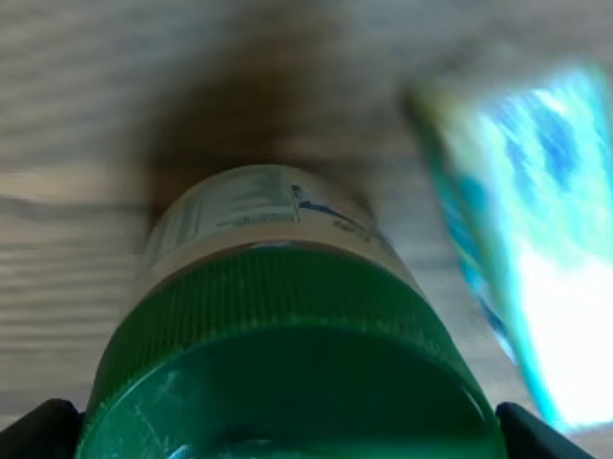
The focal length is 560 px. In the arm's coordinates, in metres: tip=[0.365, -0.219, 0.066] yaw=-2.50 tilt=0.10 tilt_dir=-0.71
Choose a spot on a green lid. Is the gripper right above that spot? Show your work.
Green lid: at (293, 426)
Going straight down, the gripper lands at: (268, 434)
Offset right in the image ≈ 0.004 m
Offset up in the image ≈ 0.015 m
Image right, in the arm's axes = (cos(yaw), sin(yaw)) = (cos(-2.50), sin(-2.50)) = (-0.801, -0.598)
Image up, in the arm's axes = (-sin(yaw), cos(yaw)) = (0.598, -0.801)
Move = offset right × image right + offset up × image up = 0.004 × (-0.801, -0.598) + 0.015 × (0.598, -0.801) = (0.006, -0.014) m
Target = tip + move = (0.365, -0.219) + (0.006, -0.014) = (0.371, -0.233) m
Distance to move = √(0.006² + (-0.014)²) = 0.015 m
Lined up (within 0.02 m)? 0.015 < 0.02, so yes
